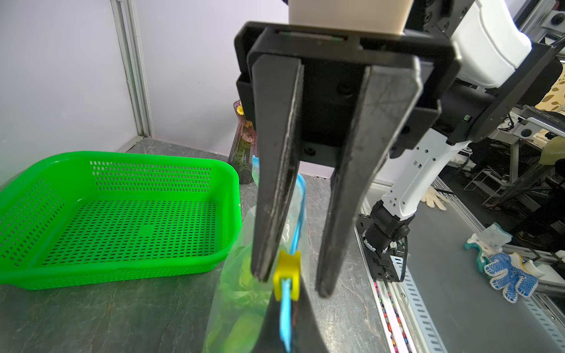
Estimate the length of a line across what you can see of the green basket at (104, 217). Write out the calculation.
Real size ≈ 26.0 cm
Edge pixels: (111, 152), (124, 280)
Size in the image = √((124 - 111)² + (280 - 152)²) = 129 px
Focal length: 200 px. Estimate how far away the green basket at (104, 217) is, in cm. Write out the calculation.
Depth = focal length × real size / size in the image = 200 × 26.0 / 129 = 40.3 cm
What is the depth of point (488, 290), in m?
0.538
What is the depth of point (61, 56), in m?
0.411
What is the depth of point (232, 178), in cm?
47.8
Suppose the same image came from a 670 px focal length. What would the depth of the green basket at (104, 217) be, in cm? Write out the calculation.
Depth = focal length × real size / size in the image = 670 × 26.0 / 129 = 135.0 cm
